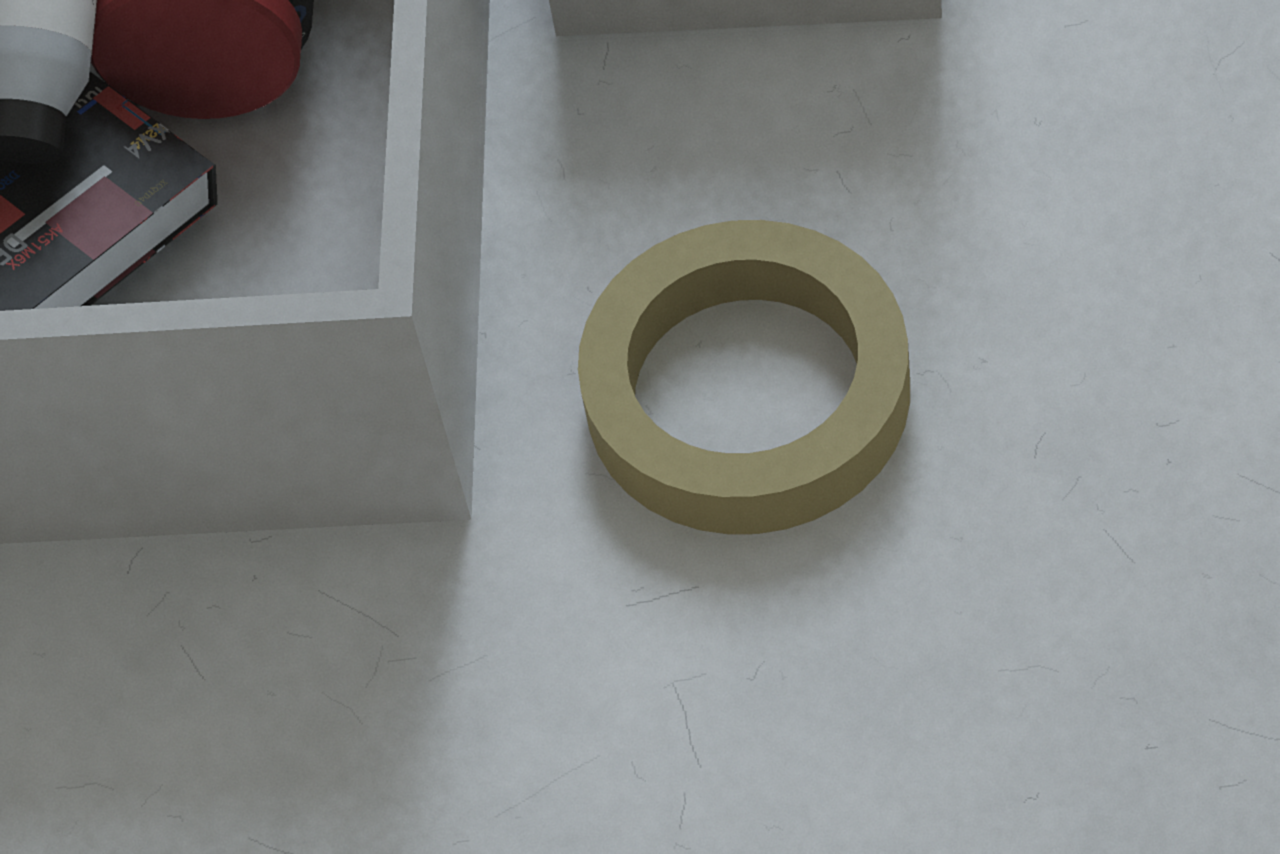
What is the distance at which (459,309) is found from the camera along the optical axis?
1041mm

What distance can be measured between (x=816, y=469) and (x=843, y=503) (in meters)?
0.025

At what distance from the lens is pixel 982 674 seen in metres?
0.993

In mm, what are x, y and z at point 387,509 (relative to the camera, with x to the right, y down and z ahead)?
(-83, 27, 1038)

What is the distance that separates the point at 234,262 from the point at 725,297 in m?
0.174

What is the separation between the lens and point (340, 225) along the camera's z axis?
3.639 ft

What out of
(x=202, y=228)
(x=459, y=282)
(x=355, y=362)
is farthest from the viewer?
(x=202, y=228)

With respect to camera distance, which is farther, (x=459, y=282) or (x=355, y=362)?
(x=459, y=282)

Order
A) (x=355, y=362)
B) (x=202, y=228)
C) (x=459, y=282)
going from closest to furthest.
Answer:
(x=355, y=362), (x=459, y=282), (x=202, y=228)

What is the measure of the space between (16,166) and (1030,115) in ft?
1.153

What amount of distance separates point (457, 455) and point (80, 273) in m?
0.151

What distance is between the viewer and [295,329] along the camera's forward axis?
0.948m

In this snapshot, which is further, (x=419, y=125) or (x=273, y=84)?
(x=273, y=84)

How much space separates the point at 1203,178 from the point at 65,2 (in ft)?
1.282

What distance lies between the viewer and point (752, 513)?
1.018 meters

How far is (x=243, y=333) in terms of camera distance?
0.950 meters

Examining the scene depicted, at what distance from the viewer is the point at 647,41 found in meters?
1.142

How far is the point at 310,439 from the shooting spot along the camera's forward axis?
39.40 inches

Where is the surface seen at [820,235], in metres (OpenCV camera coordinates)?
(0.060, -0.064, 1.060)

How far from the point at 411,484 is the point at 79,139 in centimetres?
18.2

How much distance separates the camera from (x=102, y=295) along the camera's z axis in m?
1.084

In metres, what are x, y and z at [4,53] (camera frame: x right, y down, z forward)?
(-0.211, -0.124, 1.053)
